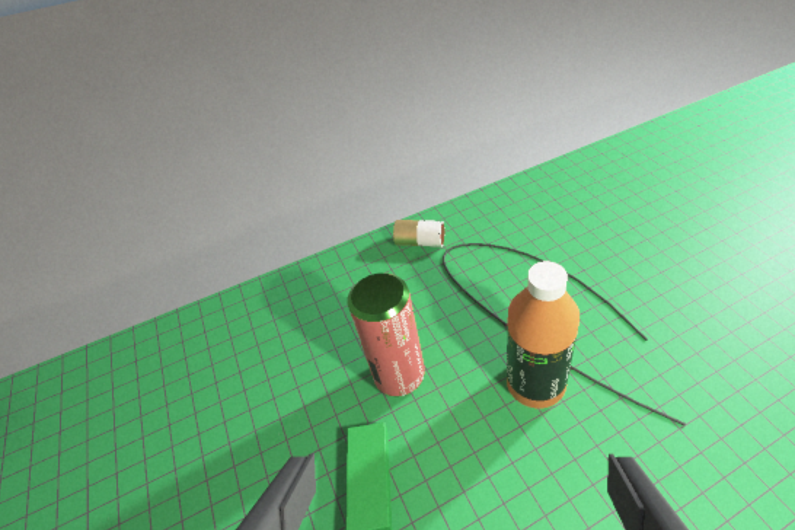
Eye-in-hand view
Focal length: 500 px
Is the target, the bottle at [540, 337], left or right of where the fingers are?
right
How far is the block at [367, 481] from the fingertips, broken down into sideways, up-down and forward-back?
3.1 inches left, 6.9 inches down and 10.7 inches forward
Is the gripper more to the left than the can at [388, 332] is? Reply YES or NO.
NO
